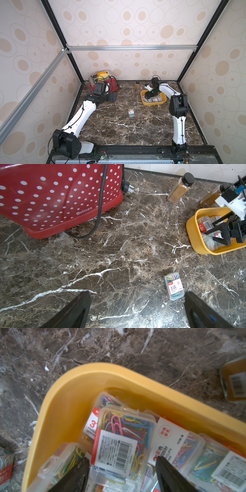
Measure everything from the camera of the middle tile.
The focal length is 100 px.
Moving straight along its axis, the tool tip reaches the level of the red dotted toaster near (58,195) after 13.7 cm.
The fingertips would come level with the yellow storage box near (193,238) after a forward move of 26.9 cm.
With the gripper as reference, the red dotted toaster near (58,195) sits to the left.
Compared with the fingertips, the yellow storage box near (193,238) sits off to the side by 21.2 cm to the right.
